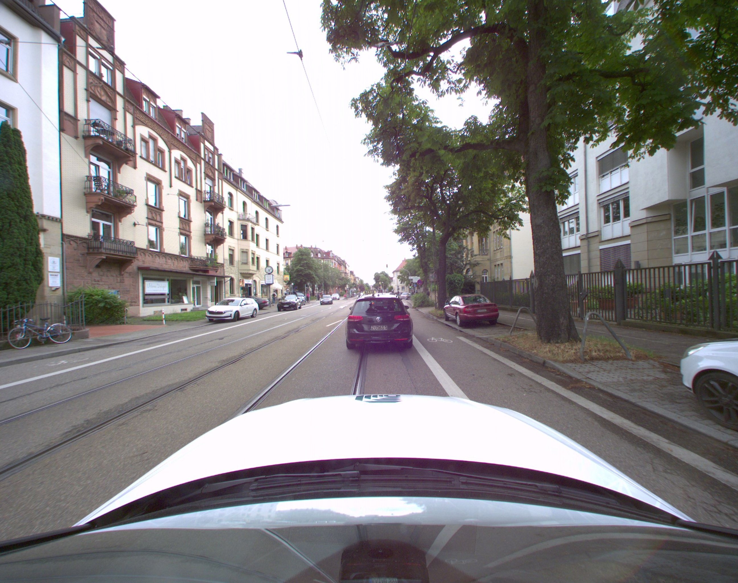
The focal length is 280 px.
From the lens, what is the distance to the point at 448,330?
11.2m

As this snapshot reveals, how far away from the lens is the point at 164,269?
848 inches

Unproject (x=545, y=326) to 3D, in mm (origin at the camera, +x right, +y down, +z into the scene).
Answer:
(4254, 883, 6846)

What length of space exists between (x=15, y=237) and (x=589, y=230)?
2793cm

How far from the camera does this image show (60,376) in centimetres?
553

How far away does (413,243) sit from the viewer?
26.9 meters

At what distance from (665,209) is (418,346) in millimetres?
16131

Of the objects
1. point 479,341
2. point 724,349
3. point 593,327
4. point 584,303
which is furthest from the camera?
point 584,303

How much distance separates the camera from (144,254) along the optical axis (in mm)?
20854

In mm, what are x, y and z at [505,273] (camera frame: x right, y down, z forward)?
(14633, -1821, 30782)

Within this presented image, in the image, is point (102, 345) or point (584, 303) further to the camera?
point (584, 303)

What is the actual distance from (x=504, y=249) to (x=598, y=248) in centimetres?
1293

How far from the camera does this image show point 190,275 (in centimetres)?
2593

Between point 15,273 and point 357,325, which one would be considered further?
point 15,273

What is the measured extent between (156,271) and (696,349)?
28374 mm

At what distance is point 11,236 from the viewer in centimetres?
906

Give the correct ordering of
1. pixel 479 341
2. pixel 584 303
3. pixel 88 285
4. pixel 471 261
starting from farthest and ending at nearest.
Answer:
pixel 471 261, pixel 88 285, pixel 584 303, pixel 479 341

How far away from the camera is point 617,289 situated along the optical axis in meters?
9.80

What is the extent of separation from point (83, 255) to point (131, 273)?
3.27 metres

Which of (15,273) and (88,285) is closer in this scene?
(15,273)

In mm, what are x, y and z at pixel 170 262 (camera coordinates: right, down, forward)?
(-17397, -2312, 23596)

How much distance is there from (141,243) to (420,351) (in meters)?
23.6

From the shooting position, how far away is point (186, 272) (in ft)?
79.9
